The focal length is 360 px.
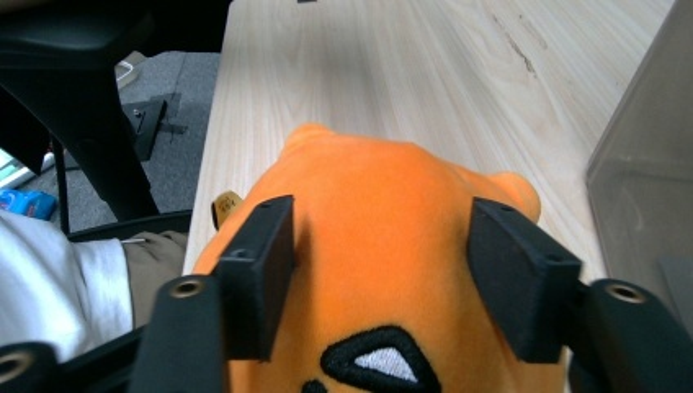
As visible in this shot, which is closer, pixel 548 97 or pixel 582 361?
pixel 582 361

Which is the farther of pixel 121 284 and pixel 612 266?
pixel 121 284

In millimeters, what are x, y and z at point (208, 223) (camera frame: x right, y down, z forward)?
(-87, 17, 223)

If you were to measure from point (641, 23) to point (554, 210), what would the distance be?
23.9 cm

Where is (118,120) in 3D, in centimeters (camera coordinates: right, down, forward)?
(-24.3, -8.1, 37.7)

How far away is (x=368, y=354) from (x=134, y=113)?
4.915 ft

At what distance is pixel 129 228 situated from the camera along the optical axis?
0.439 meters

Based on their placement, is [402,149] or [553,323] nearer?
[553,323]

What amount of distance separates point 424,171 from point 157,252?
279 millimetres

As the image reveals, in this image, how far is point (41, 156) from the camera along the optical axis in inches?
42.94

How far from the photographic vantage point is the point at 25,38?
0.264 meters

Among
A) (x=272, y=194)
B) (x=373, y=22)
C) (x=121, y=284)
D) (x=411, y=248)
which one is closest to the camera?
(x=411, y=248)

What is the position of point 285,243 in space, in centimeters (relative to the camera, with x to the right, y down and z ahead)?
(-1.4, 1.1, 8.4)

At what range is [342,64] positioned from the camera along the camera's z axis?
1.022 ft

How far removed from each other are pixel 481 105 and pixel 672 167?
0.142 metres

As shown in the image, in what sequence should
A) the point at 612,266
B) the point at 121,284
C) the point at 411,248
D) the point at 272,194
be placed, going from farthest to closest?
the point at 121,284 → the point at 612,266 → the point at 272,194 → the point at 411,248

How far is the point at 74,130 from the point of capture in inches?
14.27

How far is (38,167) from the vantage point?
41.93 inches

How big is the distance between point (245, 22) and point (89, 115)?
0.183 metres

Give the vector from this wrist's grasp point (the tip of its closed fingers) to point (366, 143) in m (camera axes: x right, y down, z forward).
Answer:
(-0.002, -0.025, 0.014)

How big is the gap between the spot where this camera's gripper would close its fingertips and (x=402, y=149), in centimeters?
2.5

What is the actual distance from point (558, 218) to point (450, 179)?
5.38 inches

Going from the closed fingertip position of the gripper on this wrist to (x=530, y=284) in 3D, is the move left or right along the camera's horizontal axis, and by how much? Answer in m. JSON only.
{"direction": "right", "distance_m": 0.027}

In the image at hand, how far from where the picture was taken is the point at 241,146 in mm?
261

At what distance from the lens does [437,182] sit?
0.338 ft

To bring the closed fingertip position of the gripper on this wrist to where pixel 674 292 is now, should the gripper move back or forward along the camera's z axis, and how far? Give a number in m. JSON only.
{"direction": "forward", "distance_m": 0.024}

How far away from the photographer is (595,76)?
28.0 centimetres
